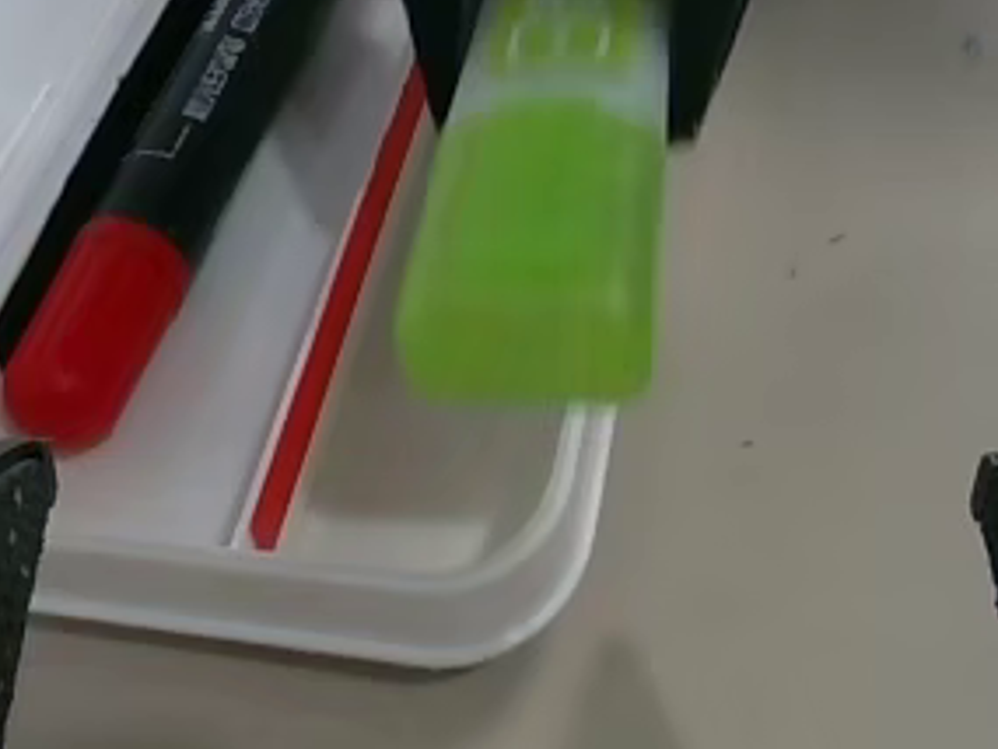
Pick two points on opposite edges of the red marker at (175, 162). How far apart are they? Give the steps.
Actual size ≈ 1.6 cm
Edges: (138, 140), (231, 195)
Apparent size = √((231 - 138)² + (195 - 140)²) = 108 px
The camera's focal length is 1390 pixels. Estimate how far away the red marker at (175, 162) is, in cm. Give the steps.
Distance from the camera = focal length · actual size / apparent size = 1390 · 1.6 / 108 = 20.6 cm
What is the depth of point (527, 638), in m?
0.16
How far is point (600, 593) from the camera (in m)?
0.17
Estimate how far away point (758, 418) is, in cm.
18.7
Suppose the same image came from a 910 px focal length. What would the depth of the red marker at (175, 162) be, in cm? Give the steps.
Distance from the camera = focal length · actual size / apparent size = 910 · 1.6 / 108 = 13.5 cm
